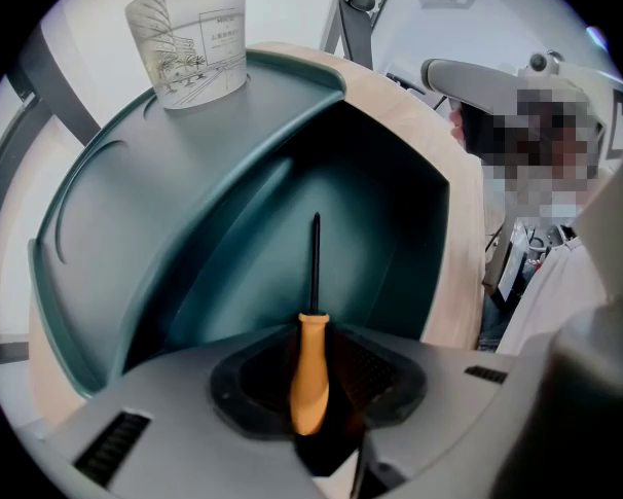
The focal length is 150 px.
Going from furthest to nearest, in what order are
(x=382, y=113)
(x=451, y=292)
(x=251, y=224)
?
(x=382, y=113), (x=451, y=292), (x=251, y=224)

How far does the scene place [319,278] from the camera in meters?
0.118

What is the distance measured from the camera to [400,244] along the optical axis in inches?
5.31

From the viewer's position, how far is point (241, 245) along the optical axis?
110mm

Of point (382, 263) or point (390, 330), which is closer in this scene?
point (390, 330)

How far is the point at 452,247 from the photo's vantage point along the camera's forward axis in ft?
0.531

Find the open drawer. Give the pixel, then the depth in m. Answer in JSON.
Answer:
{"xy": [215, 271], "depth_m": 0.103}

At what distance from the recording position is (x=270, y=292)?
0.356ft

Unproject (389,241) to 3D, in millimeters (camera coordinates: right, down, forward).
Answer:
(73, -8, 138)

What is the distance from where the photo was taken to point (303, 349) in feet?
0.313

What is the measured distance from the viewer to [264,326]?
0.336 feet

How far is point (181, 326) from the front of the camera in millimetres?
89

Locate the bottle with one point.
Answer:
(189, 45)

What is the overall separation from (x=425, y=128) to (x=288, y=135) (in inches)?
13.76

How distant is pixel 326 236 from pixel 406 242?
7.4 cm

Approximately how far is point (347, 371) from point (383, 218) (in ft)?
0.429

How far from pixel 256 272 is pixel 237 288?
0.018m

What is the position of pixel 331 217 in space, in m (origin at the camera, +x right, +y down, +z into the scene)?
(0.017, -0.027, 0.130)

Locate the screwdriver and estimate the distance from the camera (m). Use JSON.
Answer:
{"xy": [312, 350], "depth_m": 0.095}

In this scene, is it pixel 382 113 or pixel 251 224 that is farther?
pixel 382 113
